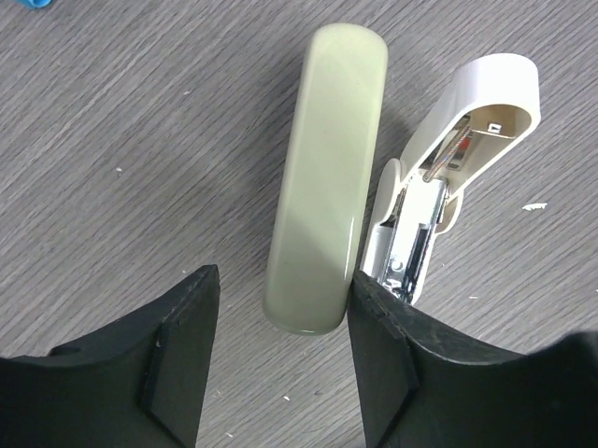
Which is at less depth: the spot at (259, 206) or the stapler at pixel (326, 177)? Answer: The closer one is the stapler at pixel (326, 177).
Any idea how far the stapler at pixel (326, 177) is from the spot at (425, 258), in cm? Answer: approx 6.5 cm
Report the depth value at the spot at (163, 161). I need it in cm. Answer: Roughly 17.2 cm.
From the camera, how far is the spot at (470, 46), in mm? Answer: I'd estimate 165 mm.
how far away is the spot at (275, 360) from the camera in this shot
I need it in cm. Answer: Its depth is about 18.9 cm.
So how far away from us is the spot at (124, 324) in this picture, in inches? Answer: 3.5 in or so.
